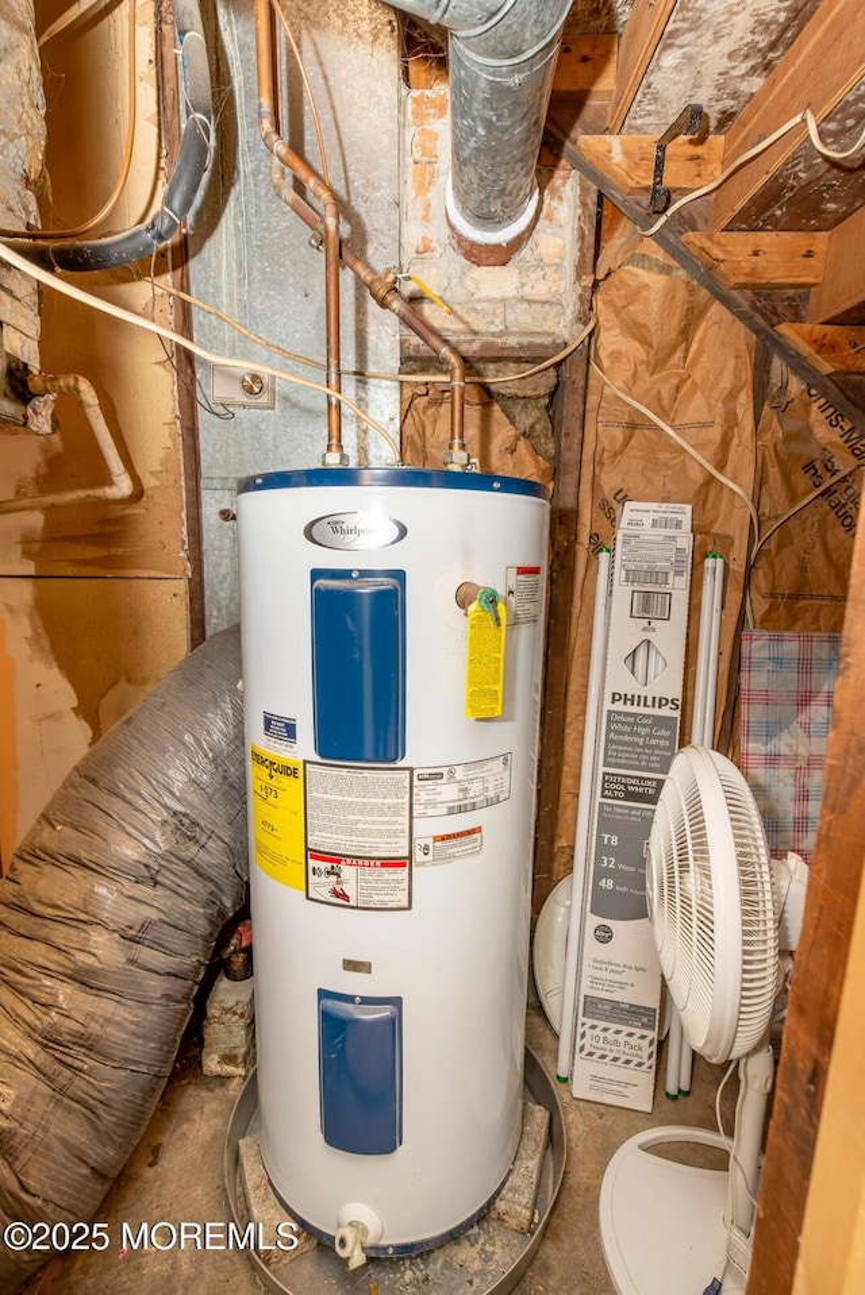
Can you tell how far the white water heater at [389, 835] is from the camera? A rough figure will do. Spell it out.
Three feet

Camera distance of the philips light bulb box at [630, 805]? A rough figure will do. Spell it out.
Five feet

Compare the depth of point [717, 138] and point [46, 644]. Which is farther?
Point [46, 644]

i need the depth for point [552, 353]
A rough figure will do. Spell it out.
Five feet

Find the distance between point [181, 779] and the camera. A rough figure will do. Spell it out.
Four feet

